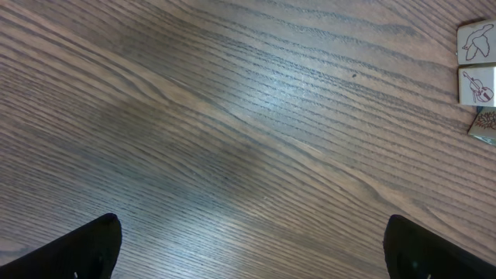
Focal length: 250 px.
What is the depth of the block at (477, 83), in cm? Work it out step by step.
Actual size: about 3.0 cm
Opposite edges: (477, 66), (477, 105)
Size in pixels = 105 - 66 = 39 px
Depth = focal length * actual size / size in pixels = 250 * 3.0 / 39 = 19.2 cm
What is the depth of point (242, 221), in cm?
21.2
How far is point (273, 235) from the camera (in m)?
0.218
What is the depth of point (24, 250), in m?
0.193
